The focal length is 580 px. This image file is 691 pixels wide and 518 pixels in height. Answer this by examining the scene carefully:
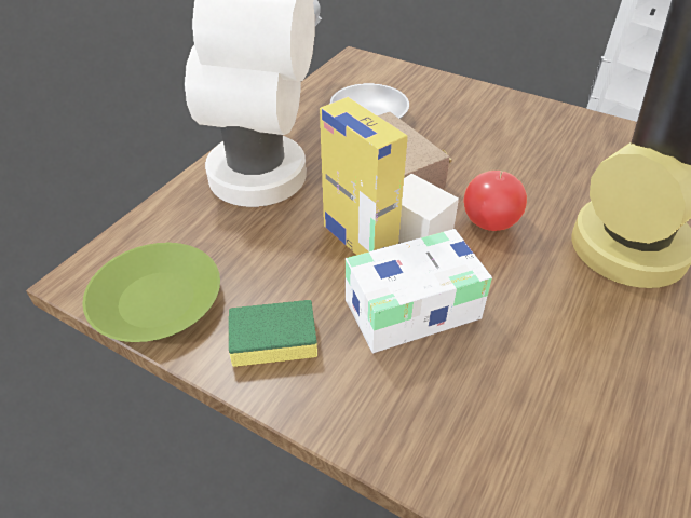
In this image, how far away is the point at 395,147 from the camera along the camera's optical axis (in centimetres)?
59.9

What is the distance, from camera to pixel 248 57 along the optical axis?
0.66 m

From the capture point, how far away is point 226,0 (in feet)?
2.12

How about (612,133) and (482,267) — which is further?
(612,133)

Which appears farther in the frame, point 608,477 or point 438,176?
point 438,176

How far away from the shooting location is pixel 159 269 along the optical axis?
2.295ft

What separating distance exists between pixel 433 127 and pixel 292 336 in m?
0.48

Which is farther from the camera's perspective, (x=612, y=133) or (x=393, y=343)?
(x=612, y=133)

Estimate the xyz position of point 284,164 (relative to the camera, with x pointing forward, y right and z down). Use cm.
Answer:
(80.2, -8.4, -13.1)

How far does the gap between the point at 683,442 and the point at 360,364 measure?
1.037ft

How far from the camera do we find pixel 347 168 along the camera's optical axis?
2.134ft

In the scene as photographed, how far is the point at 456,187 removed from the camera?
0.82 m

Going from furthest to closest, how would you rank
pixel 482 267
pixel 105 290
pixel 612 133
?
pixel 612 133 → pixel 105 290 → pixel 482 267

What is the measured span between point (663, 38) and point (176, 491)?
1338 millimetres

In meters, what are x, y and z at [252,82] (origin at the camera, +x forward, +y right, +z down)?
(0.682, -0.110, -0.208)

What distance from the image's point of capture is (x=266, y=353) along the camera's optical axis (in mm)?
596

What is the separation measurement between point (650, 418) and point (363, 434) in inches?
11.03

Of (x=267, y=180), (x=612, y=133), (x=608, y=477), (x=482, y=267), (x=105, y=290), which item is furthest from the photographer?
(x=612, y=133)

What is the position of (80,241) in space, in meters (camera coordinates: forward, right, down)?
(2.013, -0.920, -0.062)

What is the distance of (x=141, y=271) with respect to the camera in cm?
69.5

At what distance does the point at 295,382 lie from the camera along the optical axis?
1.946 feet

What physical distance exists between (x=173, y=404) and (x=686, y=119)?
1376 mm

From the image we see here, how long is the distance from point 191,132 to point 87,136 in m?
0.44
